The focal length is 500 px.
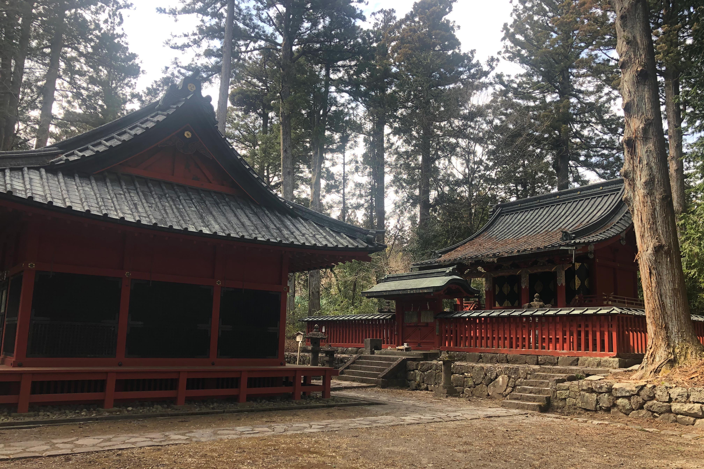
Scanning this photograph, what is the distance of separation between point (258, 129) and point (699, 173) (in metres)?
28.3

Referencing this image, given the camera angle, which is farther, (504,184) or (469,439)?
(504,184)

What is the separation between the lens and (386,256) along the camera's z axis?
1398 inches

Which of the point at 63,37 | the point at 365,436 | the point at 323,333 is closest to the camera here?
the point at 365,436

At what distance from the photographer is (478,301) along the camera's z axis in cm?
2283

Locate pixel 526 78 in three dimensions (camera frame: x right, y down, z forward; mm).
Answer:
(12937, -11604, 37250)

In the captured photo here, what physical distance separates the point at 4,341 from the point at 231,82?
2758cm

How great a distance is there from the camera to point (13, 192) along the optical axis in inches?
308

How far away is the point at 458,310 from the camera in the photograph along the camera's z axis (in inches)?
893

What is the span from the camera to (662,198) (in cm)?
1183

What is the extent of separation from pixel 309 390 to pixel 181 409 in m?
3.20

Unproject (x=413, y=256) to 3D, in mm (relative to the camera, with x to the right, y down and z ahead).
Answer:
(4088, 1448, 33469)

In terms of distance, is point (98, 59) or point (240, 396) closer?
point (240, 396)

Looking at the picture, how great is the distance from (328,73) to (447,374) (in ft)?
72.3

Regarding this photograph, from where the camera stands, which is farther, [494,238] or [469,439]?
[494,238]

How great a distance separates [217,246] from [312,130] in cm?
2101

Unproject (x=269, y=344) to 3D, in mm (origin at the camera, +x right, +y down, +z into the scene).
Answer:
(-1940, 2591, 11844)

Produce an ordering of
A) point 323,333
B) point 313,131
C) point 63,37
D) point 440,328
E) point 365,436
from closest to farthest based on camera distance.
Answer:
point 365,436, point 440,328, point 323,333, point 63,37, point 313,131

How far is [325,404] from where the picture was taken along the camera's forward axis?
37.0ft

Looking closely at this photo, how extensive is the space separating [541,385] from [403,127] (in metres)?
25.4

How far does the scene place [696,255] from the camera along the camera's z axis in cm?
2167

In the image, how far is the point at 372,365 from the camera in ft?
58.6

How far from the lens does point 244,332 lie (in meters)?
11.5
